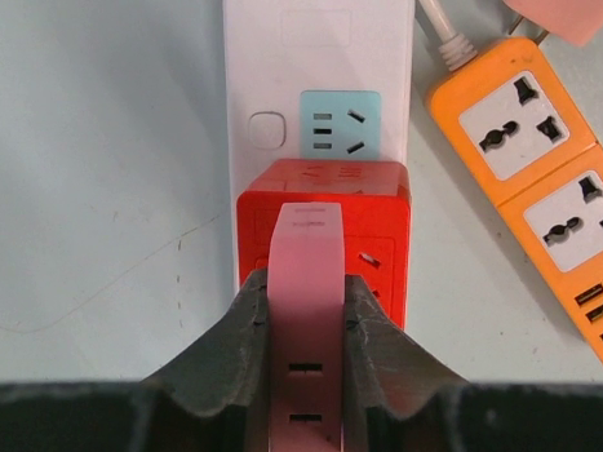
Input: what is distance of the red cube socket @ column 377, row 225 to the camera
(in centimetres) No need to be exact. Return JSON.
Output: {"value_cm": 18}
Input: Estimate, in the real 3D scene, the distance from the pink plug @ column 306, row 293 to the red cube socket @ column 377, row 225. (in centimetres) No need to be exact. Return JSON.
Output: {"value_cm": 7}
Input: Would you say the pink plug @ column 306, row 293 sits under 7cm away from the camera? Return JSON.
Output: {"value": false}
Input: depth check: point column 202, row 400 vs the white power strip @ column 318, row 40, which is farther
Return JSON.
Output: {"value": "white power strip @ column 318, row 40"}
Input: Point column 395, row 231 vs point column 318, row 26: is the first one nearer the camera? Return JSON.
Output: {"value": true}
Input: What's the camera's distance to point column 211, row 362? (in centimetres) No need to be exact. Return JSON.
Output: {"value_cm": 9}
